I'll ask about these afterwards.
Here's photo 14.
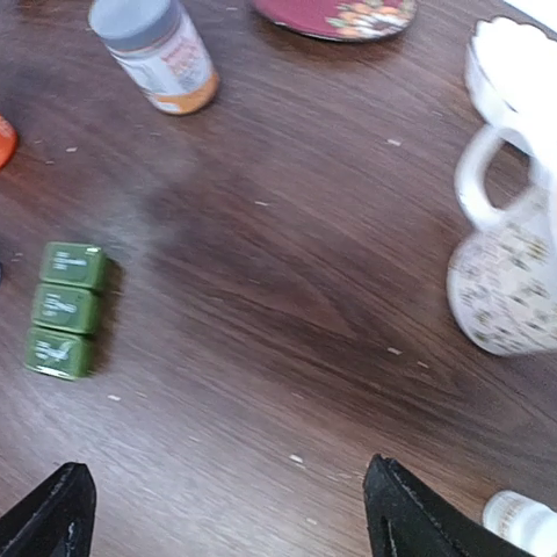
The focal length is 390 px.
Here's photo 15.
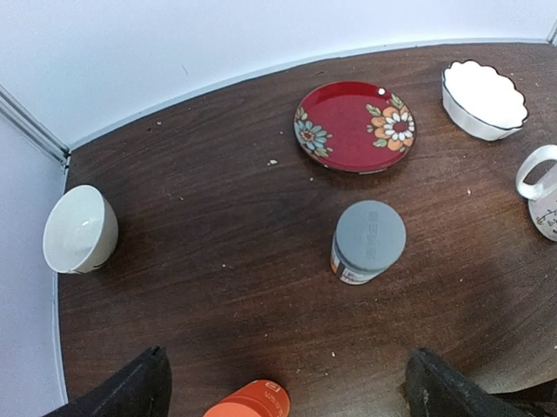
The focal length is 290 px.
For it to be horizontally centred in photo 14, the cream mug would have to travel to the left.
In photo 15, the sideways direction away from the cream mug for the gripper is left.
